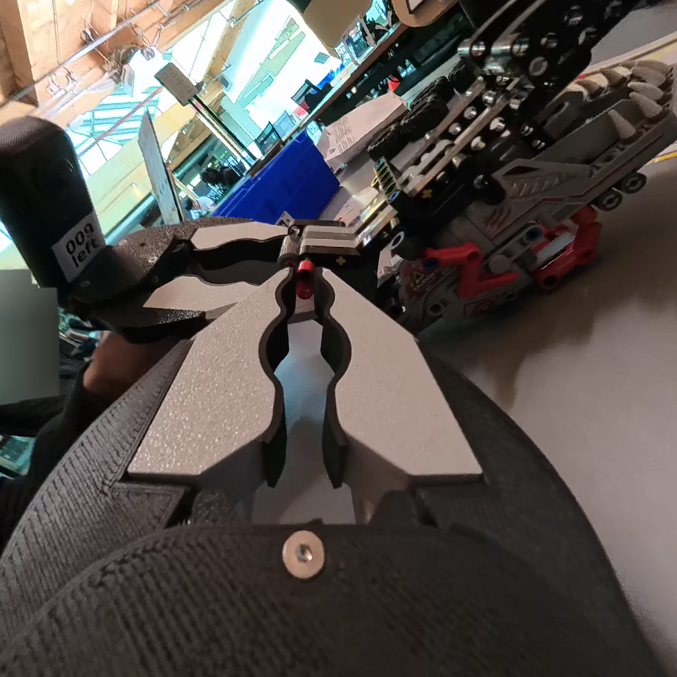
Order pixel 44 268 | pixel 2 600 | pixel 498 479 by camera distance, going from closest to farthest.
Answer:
pixel 2 600
pixel 498 479
pixel 44 268

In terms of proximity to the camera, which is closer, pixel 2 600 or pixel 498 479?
pixel 2 600

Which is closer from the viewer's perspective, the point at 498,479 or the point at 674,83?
the point at 498,479

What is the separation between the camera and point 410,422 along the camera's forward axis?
7.7 cm

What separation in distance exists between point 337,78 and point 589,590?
5778 millimetres

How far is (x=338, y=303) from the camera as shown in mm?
110

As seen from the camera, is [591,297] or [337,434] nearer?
[337,434]

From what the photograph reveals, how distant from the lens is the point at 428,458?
2.78 inches

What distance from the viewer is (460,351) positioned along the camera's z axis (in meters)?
0.179

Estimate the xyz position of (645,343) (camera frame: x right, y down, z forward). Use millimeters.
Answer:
(99, 1, 129)

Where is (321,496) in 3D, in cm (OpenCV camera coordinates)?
(-1.0, 7.5, 18.3)

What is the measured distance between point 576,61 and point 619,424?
110mm

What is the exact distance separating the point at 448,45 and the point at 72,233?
2534mm

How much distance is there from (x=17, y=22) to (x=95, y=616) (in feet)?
16.818

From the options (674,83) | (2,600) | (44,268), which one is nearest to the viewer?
(2,600)

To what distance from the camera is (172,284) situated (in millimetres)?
189

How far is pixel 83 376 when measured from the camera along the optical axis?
0.789 feet

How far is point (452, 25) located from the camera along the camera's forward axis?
170.7cm

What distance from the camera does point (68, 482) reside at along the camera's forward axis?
6.1cm

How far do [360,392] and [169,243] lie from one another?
0.600ft

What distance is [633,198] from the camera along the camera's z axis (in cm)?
16.7

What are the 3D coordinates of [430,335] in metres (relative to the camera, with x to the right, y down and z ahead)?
(0.048, -0.003, 0.201)
